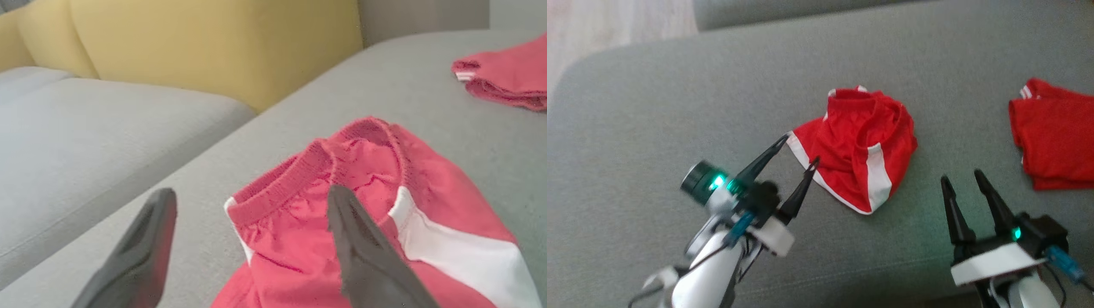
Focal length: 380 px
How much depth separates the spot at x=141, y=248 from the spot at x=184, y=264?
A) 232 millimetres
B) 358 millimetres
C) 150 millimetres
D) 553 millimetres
A
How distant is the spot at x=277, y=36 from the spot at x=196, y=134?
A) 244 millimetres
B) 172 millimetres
A
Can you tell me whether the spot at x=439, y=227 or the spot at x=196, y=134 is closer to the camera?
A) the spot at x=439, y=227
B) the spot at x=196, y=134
A
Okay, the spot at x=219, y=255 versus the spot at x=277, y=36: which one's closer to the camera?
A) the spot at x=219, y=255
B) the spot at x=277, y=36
A
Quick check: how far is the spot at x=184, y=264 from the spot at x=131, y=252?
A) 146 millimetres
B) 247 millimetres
B
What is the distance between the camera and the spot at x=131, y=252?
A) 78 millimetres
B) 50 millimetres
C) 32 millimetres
A
